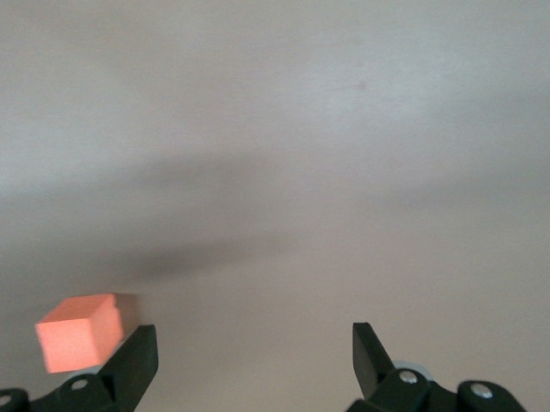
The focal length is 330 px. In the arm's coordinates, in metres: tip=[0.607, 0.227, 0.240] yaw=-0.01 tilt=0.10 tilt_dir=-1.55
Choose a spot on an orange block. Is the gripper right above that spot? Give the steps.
Orange block: at (79, 334)
Where the gripper would land: (265, 213)
Gap right in the picture: about -0.201 m
Gap up in the picture: about -0.114 m
Picture right, in the arm's axes = (cos(yaw), sin(yaw)) = (cos(-0.01), sin(-0.01)) = (1.000, -0.010)
Picture up, in the arm's axes = (-sin(yaw), cos(yaw)) = (0.010, 1.000)
Move = gap right * picture right + gap up * picture up = -0.201 * (1.000, -0.010) + (-0.114) * (0.010, 1.000) = (-0.202, -0.112) m
Goal = tip + move = (0.607, 0.227) + (-0.202, -0.112) = (0.405, 0.115) m
Distance to move = sqrt((-0.202)^2 + (-0.112)^2) = 0.231 m
Lined up (within 0.02 m)? 0.231 >= 0.02, so no
